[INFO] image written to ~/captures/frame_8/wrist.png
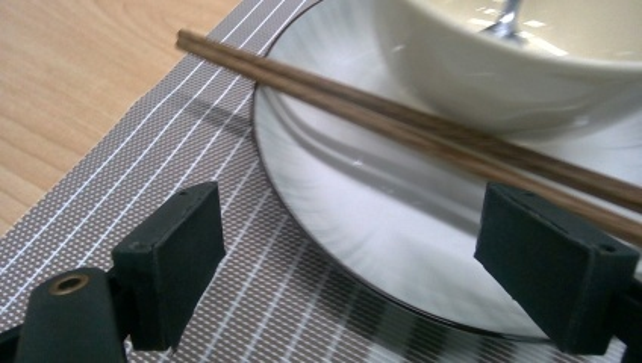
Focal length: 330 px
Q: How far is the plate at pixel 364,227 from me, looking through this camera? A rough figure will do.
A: ~126 mm
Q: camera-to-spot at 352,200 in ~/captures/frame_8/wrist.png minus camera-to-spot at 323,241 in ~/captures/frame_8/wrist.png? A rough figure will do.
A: ~32 mm
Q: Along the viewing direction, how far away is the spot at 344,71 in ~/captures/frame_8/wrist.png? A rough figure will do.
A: ~166 mm
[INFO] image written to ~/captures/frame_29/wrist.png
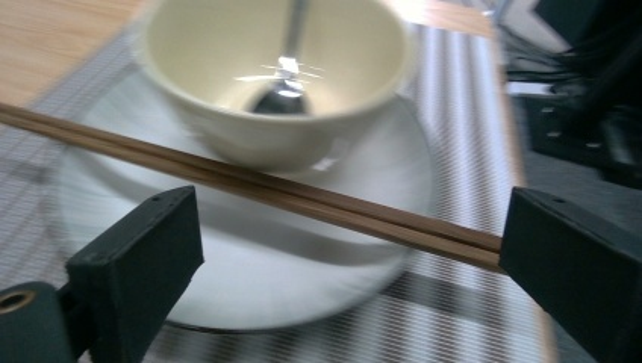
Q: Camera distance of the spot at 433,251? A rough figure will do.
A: ~133 mm
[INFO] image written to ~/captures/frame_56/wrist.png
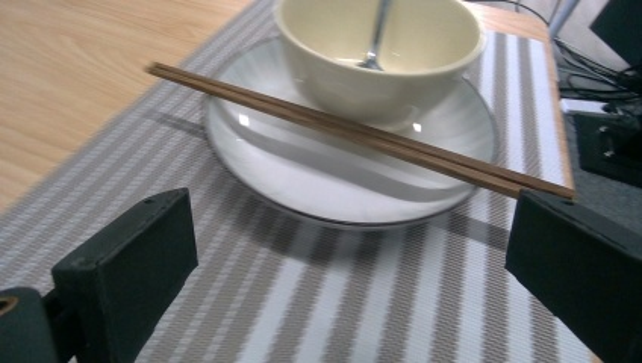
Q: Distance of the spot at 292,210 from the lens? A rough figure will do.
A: ~152 mm
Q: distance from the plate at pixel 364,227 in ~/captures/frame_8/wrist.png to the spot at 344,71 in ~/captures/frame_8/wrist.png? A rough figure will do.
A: ~83 mm
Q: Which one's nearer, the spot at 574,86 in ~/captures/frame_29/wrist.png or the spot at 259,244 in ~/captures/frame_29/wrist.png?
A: the spot at 259,244 in ~/captures/frame_29/wrist.png
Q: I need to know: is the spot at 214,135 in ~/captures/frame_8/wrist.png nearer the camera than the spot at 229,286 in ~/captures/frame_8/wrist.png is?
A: no
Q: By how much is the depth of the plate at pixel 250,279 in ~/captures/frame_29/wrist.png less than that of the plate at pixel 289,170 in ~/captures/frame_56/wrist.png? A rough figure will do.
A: 56 mm
